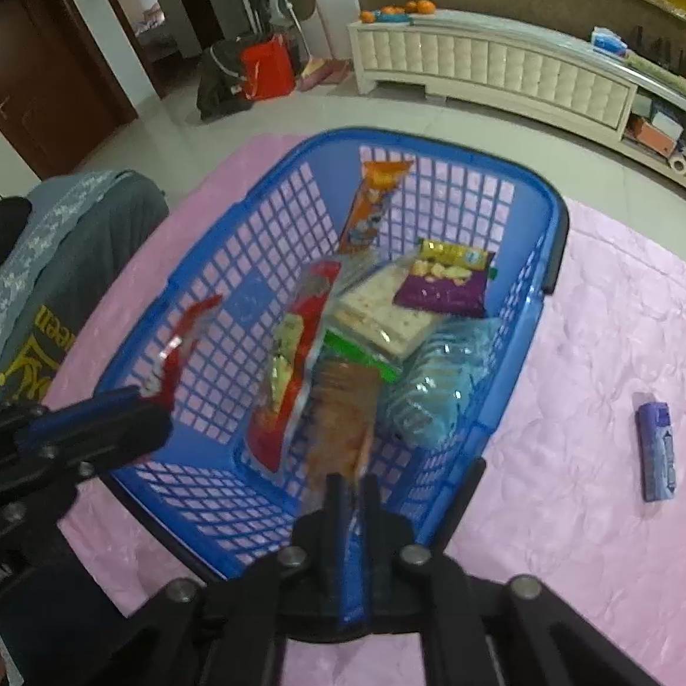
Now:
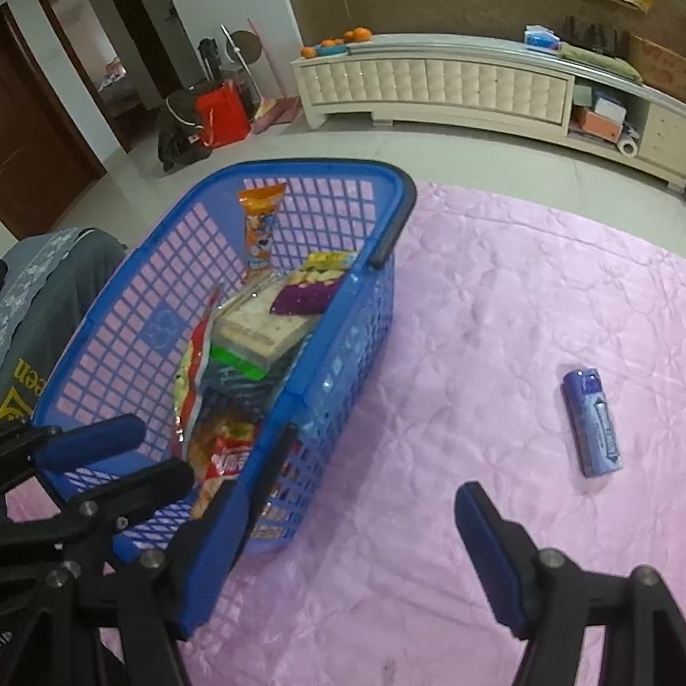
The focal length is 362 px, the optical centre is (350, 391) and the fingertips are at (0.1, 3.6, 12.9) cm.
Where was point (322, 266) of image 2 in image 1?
[445, 260]
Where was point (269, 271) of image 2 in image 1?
[371, 250]
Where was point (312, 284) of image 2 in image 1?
[440, 280]
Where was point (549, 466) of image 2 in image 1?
[617, 488]
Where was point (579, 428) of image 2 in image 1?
[647, 456]
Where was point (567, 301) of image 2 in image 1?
[644, 329]
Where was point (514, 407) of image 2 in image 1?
[595, 428]
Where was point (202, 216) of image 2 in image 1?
[307, 178]
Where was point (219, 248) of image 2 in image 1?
[318, 215]
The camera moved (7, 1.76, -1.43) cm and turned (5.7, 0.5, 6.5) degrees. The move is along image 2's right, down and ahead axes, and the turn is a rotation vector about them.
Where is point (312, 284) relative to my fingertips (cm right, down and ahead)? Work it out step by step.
In image 1: (440, 280)
Lens distortion: small
Without the rotation = (440, 280) rotated by (-5.7, -0.5, -6.5) degrees = (424, 310)
Shift in x = 424 - 312 = 112 px
Pixels from centre = 424 - 350 = 74 px
Depth = (focal length * move right - pixels from centre * move ahead) / shift = (362 * 7 - 74 * (-1.43)) / 112 = (2534 - (-105.82)) / 112 = 2639.82 / 112 = 23.6 cm
Right of the camera ~ -2.6 cm
Down from the camera ~ -7.2 cm
Offset = (right, down, depth) - fingertips = (-2.6, -7.2, 23.6) - (0.1, 3.6, 12.9) = (-2.7, -10.8, 10.7) cm
Between the fingers? no
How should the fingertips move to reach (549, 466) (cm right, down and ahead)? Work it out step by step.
In image 1: (617, 488)
Lens distortion: too large to triangulate
Depth ~ 21.8 cm
Right of the camera ~ 13.7 cm
Down from the camera ~ 5.2 cm
Offset = (right, down, depth) - fingertips = (13.7, 5.2, 21.8) - (0.1, 3.6, 12.9) = (13.6, 1.6, 8.9) cm
Between the fingers? no
